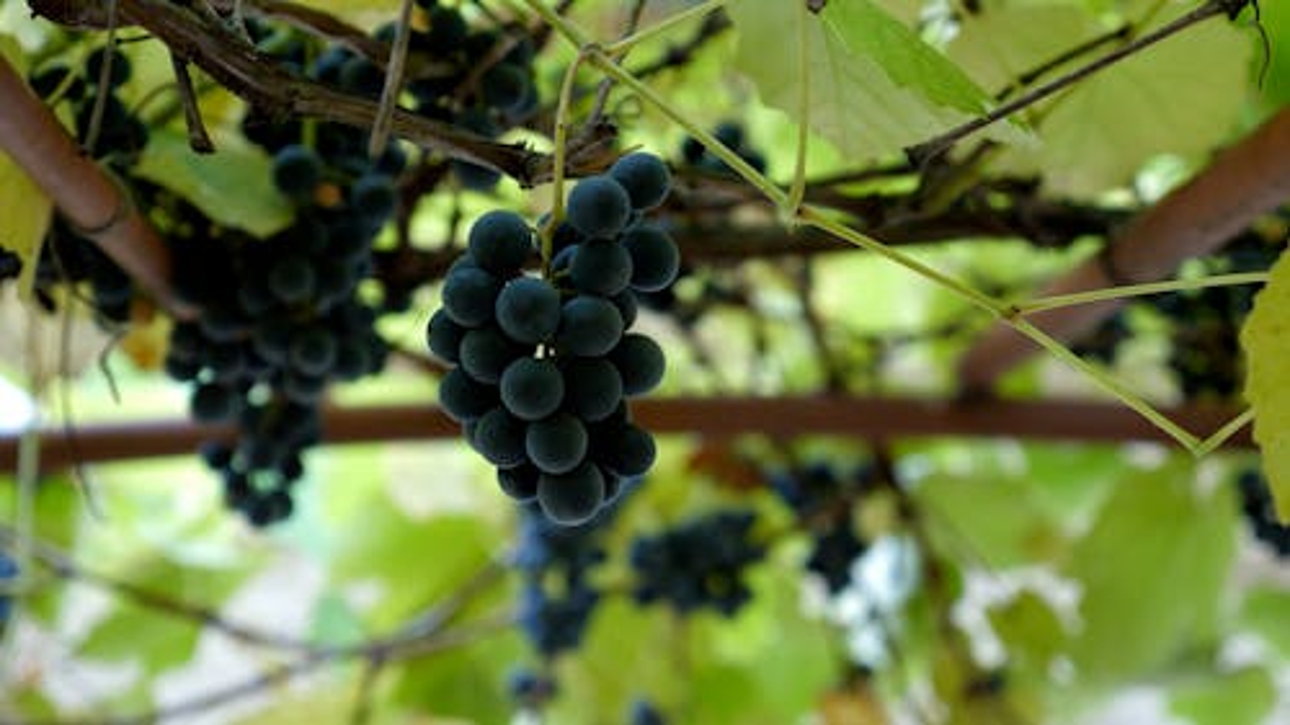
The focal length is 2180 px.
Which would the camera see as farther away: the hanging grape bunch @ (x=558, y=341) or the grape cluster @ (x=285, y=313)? The grape cluster
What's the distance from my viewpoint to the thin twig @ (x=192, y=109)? ~698 millimeters
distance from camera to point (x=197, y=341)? ~877 millimeters
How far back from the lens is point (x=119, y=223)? ~798 millimeters
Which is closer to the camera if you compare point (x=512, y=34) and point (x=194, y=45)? Point (x=194, y=45)
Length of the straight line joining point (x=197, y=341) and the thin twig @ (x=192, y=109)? ~196 millimeters
